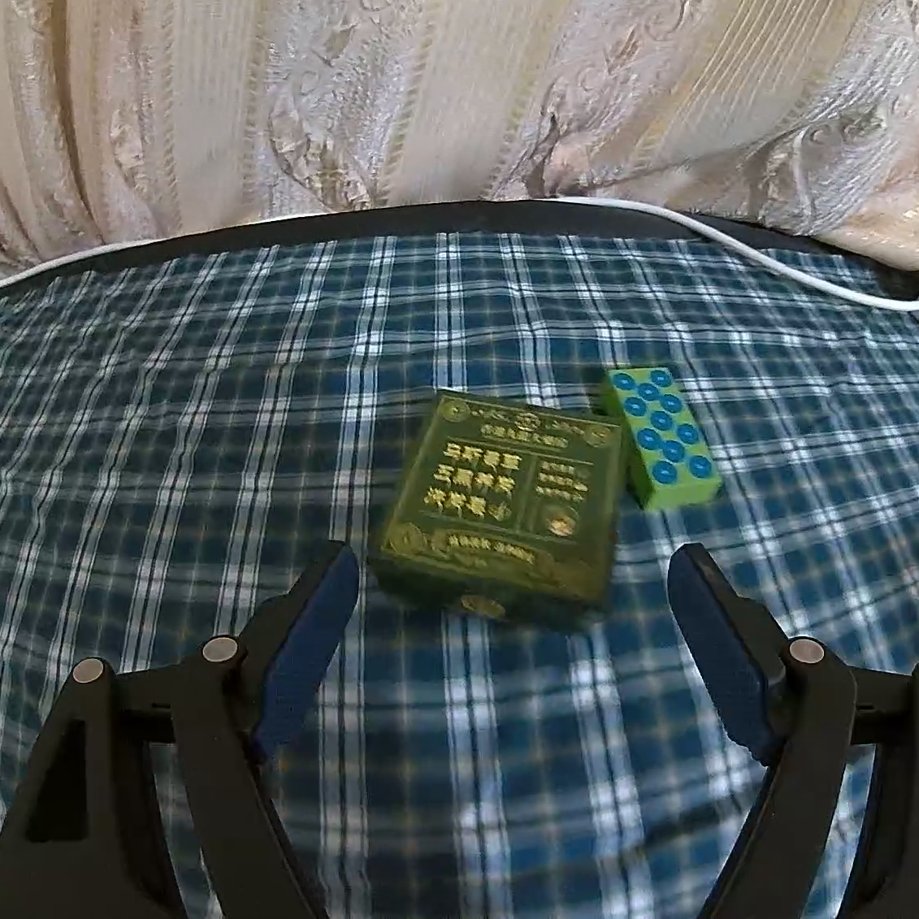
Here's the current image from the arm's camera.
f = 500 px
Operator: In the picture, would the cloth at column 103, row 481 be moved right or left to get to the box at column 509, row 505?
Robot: right
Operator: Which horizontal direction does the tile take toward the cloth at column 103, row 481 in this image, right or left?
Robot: left
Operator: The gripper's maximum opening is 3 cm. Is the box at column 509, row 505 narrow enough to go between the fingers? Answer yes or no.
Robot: no
